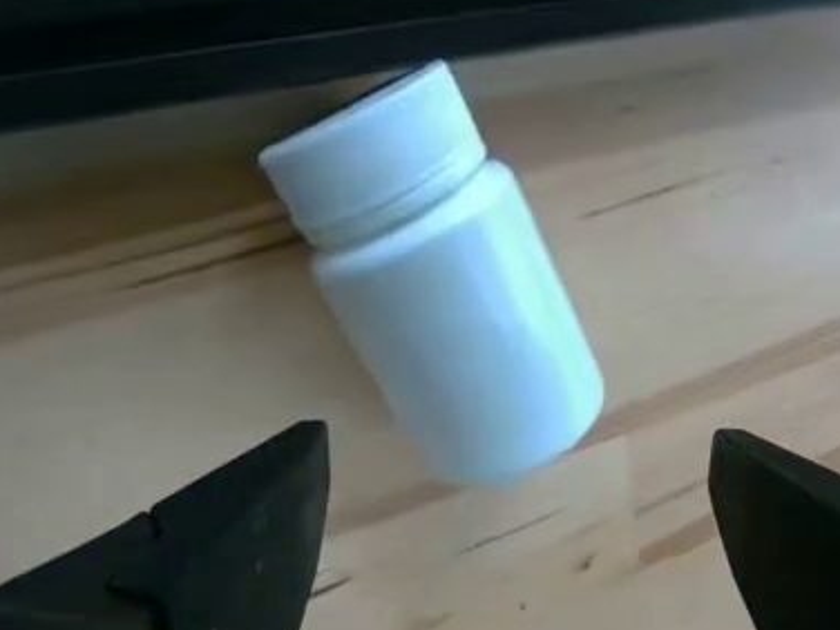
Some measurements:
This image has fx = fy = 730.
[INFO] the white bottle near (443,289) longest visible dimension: 0.071 meters
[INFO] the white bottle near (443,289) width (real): 0.038 meters
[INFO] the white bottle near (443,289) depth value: 0.120 meters
